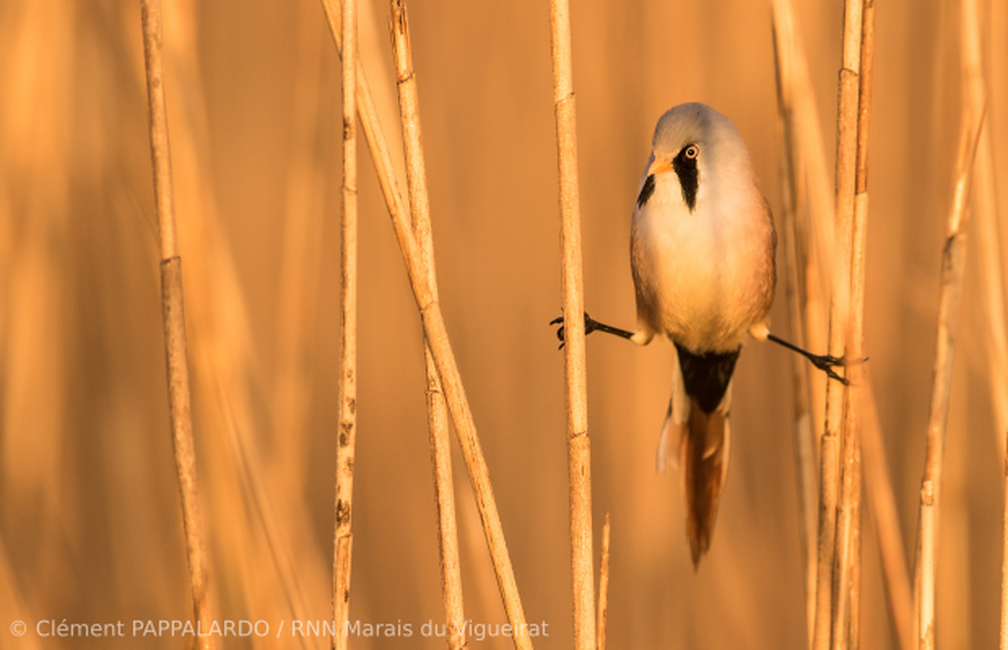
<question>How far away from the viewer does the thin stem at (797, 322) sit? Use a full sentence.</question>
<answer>The thin stem at (797, 322) sits 0.427 meters from the camera.</answer>
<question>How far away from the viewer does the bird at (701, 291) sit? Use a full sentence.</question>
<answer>The bird at (701, 291) sits 0.410 meters from the camera.</answer>
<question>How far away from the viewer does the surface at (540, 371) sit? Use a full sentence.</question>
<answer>The surface at (540, 371) sits 0.606 meters from the camera.</answer>
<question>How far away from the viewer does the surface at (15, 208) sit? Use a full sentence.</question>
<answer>The surface at (15, 208) sits 0.481 meters from the camera.</answer>
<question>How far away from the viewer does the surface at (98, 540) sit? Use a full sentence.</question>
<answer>The surface at (98, 540) sits 0.552 meters from the camera.</answer>
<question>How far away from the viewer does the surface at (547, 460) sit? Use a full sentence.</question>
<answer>The surface at (547, 460) sits 0.592 meters from the camera.</answer>
